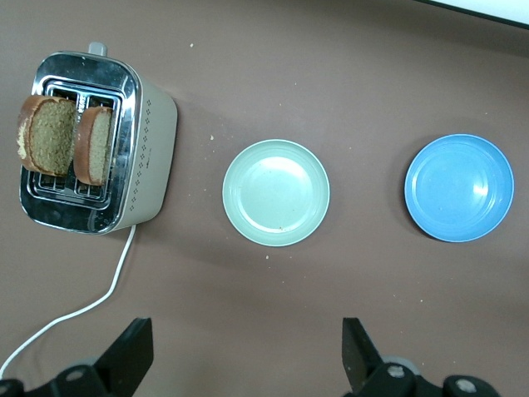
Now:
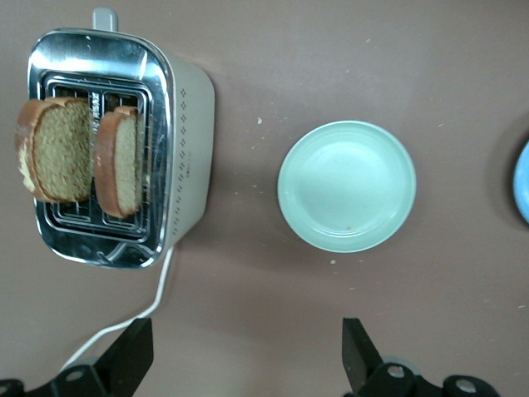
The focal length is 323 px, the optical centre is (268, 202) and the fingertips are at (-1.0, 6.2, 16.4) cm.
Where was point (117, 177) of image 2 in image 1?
[91, 151]
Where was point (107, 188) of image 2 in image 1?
[82, 157]
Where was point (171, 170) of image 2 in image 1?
[133, 155]
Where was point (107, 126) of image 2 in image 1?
[88, 114]
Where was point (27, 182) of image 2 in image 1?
[21, 151]
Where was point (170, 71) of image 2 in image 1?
[140, 86]
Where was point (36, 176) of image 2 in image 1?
[28, 147]
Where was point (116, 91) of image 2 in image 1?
[98, 97]
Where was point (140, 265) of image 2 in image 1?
[99, 230]
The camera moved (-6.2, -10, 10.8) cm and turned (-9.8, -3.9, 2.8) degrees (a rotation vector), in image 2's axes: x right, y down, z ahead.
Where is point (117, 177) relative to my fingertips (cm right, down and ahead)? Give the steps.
In image 1: (91, 151)
Lens distortion: small
Corrected for the turn = (91, 151) rotated by (9.8, 3.9, -2.8) degrees = (109, 104)
Disparity in y = 104 − 177 = -73 px
Pixels from centre = 104 − 202 = -98 px
Depth = (focal length × move down − pixels from centre × move ahead) ÷ disparity = (323 × (-10) − (-98) × 10.8) ÷ (-73) = (-3230 − (-1058.4)) ÷ (-73) = -2171.6 ÷ (-73) = 29.7 cm
Right of the camera ≈ -14.0 cm
Down from the camera ≈ -2.4 cm
Offset = (right, down, depth) − fingertips = (-14.0, -2.4, 29.7) − (-1.0, 6.2, 16.4) = (-13.0, -8.6, 13.3) cm
Between the fingers? no
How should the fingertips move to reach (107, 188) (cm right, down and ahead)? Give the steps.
In image 1: (82, 157)
Lens distortion: small
Corrected for the turn = (82, 157) rotated by (9.8, 3.9, -2.8) degrees = (101, 110)
Disparity in y = 110 − 188 = -78 px
Pixels from centre = 110 − 202 = -92 px
Depth = (focal length × move down − pixels from centre × move ahead) ÷ disparity = (323 × (-10) − (-92) × 10.8) ÷ (-78) = (-3230 − (-993.6)) ÷ (-78) = -2236.4 ÷ (-78) = 28.7 cm
Right of the camera = (x − centre x) × depth ÷ focal length = (107 − 268) × 28.7 ÷ 323 = -14.3 cm
Down from the camera = (y − centre y) × depth ÷ focal length = (188 − 202) × 28.7 ÷ 323 = -1.2 cm
Offset = (right, down, depth) − fingertips = (-14.3, -1.2, 28.7) − (-1.0, 6.2, 16.4) = (-13.3, -7.4, 12.3) cm
Between the fingers? no
